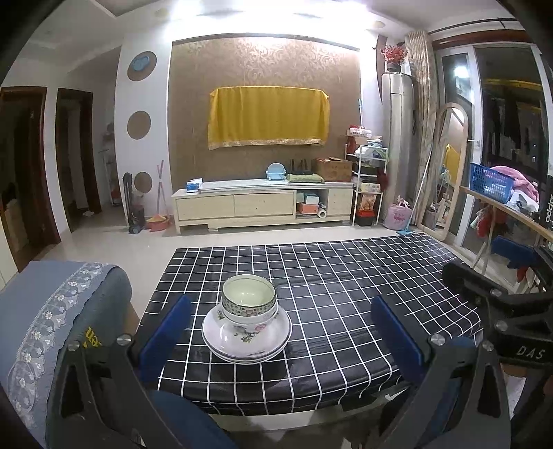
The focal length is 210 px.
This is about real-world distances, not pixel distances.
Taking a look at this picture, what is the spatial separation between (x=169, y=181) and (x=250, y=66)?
152.0 cm

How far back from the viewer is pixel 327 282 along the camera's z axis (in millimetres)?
631

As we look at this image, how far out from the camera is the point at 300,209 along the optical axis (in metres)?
2.103

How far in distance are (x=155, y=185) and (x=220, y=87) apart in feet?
4.143

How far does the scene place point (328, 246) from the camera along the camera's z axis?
84.5 centimetres

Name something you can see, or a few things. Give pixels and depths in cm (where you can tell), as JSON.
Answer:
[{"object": "pale TV cabinet", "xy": [263, 204], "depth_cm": 199.0}, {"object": "blue lace-trimmed cover", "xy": [52, 311]}, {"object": "green patterned band", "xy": [249, 295]}]

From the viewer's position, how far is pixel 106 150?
244.5 cm

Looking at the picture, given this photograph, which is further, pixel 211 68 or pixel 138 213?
pixel 138 213

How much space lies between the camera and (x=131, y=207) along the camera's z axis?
1.942 m

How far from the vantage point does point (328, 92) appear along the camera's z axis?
193.2 cm

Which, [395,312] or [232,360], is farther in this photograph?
[232,360]

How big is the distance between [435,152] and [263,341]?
259.9cm

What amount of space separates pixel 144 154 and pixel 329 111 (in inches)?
80.80

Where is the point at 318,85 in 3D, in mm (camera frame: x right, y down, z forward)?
(429, -1595, 1894)

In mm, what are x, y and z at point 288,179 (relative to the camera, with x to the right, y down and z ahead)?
(89, -526, 2099)

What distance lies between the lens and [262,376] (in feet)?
1.121

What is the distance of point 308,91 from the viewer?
184.4 centimetres
